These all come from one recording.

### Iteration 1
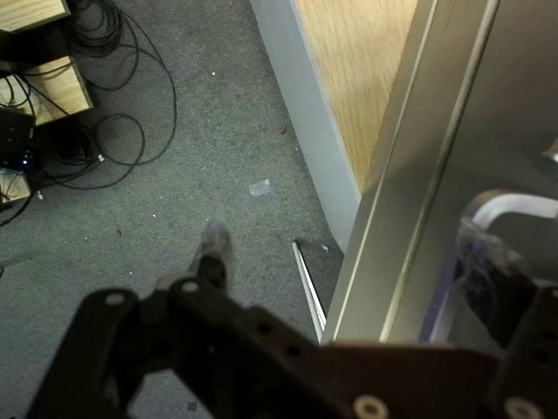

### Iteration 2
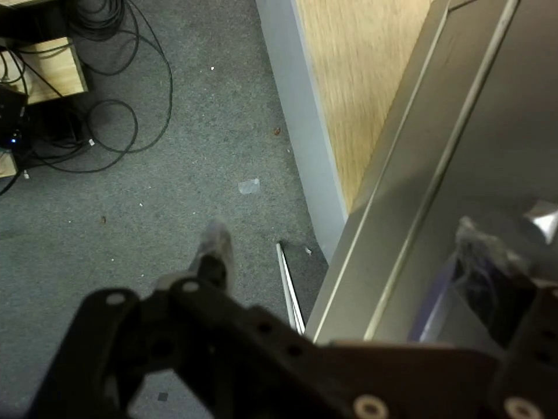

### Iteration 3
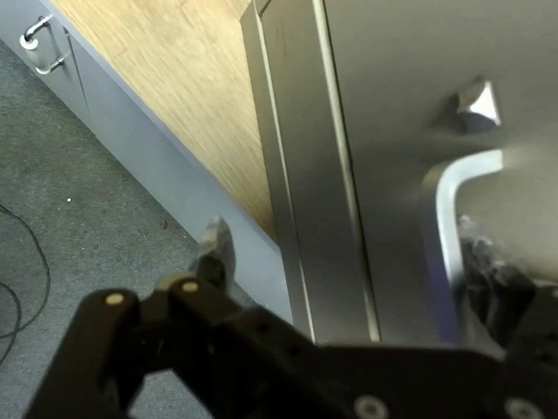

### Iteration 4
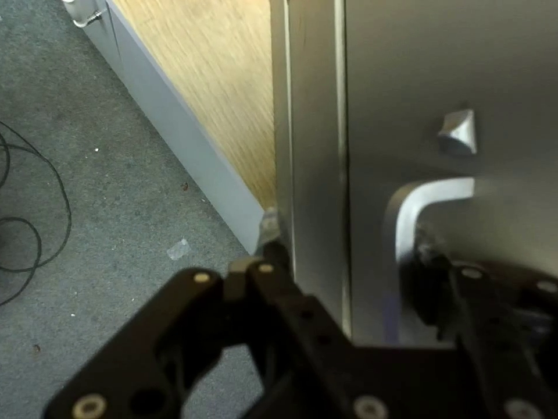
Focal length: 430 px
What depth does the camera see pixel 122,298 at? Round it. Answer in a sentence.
Its depth is about 48 inches.
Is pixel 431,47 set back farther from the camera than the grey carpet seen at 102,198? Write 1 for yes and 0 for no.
0
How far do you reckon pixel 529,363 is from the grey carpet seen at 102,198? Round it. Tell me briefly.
Roughly 48 inches.
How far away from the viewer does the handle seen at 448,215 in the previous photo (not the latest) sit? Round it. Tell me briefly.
About 6 inches.
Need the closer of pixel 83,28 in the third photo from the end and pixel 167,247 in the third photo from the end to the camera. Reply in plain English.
Pixel 83,28 in the third photo from the end, it seems.
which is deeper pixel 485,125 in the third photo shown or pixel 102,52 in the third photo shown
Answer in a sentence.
Pixel 102,52 in the third photo shown is the farther one.
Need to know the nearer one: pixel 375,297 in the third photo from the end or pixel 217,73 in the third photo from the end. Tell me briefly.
Pixel 375,297 in the third photo from the end.
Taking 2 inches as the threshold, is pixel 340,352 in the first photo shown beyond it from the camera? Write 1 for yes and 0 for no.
1
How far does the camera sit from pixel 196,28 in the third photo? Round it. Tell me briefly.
About 14 inches from the camera.
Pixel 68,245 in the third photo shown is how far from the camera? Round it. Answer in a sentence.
It's roughly 44 inches from the lens.
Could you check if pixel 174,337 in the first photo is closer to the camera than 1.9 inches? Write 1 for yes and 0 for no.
0
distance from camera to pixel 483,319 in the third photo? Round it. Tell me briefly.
Close to 6 inches.
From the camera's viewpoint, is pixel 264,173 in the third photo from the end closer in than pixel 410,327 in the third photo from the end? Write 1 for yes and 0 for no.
0
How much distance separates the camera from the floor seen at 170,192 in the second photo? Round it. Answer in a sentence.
It's about 52 inches away.
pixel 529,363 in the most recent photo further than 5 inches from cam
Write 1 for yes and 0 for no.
0
